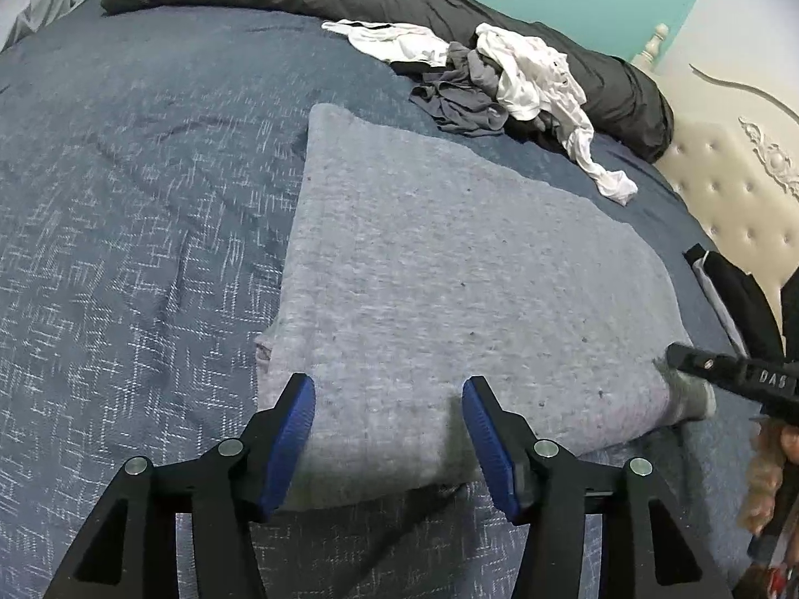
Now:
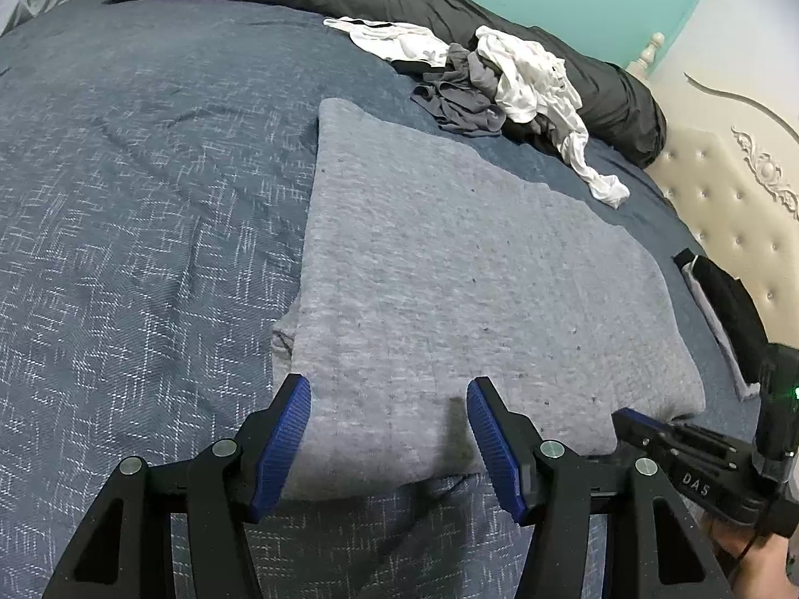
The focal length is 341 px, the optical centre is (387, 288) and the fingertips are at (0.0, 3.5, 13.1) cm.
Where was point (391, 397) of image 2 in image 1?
[366, 407]
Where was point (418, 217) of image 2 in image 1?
[407, 221]
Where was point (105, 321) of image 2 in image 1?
[98, 336]
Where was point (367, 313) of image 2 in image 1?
[343, 326]
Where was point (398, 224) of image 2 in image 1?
[384, 231]
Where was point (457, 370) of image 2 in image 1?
[438, 376]
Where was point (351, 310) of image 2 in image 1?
[327, 323]
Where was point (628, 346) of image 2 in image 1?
[636, 343]
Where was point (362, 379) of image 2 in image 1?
[337, 389]
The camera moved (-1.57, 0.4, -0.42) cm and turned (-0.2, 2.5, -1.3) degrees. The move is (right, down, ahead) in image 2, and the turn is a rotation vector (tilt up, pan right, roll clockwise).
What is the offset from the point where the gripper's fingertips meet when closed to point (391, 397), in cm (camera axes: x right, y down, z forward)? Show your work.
In image 1: (366, 407)
Lens distortion: small
Without the rotation = (366, 407) rotated by (0.2, -2.5, 1.3) degrees = (348, 405)
Shift in x = 348 − 391 = -43 px
Pixels from centre = 348 − 387 = -39 px
Depth = (focal length × move right − pixels from centre × move ahead) ÷ shift = (341 × (-1.57) − (-39) × (-0.42)) ÷ (-43) = (-535.37 − 16.38) ÷ (-43) = -551.75 ÷ (-43) = 12.8 cm
Right of the camera = (x − centre x) × depth ÷ focal length = (391 − 387) × 12.8 ÷ 341 = 0.2 cm
Down from the camera = (y − centre y) × depth ÷ focal length = (397 − 288) × 12.8 ÷ 341 = 4.1 cm
Offset = (right, down, depth) − fingertips = (0.2, 4.1, 12.8) − (0.0, 3.5, 13.1) = (0.2, 0.6, -0.3) cm
If I closed now, would that point be between the fingertips? yes
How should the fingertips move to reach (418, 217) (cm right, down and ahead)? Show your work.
In image 1: (407, 221)
Lens distortion: small
Without the rotation = (407, 221) rotated by (0.2, -2.5, 1.3) degrees = (394, 220)
Shift in x = 394 − 418 = -24 px
Pixels from centre = 394 − 387 = 7 px
Depth = (focal length × move right − pixels from centre × move ahead) ÷ shift = (341 × (-1.57) − 7 × (-0.42)) ÷ (-24) = (-535.37 − (-2.94)) ÷ (-24) = -532.43 ÷ (-24) = 22.2 cm
Right of the camera = (x − centre x) × depth ÷ focal length = (418 − 387) × 22.2 ÷ 341 = 2.0 cm
Down from the camera = (y − centre y) × depth ÷ focal length = (217 − 288) × 22.2 ÷ 341 = -4.6 cm
Offset = (right, down, depth) − fingertips = (2.0, -4.6, 22.2) − (0.0, 3.5, 13.1) = (2.0, -8.1, 9.1) cm
If I closed now, would that point be between the fingertips? no
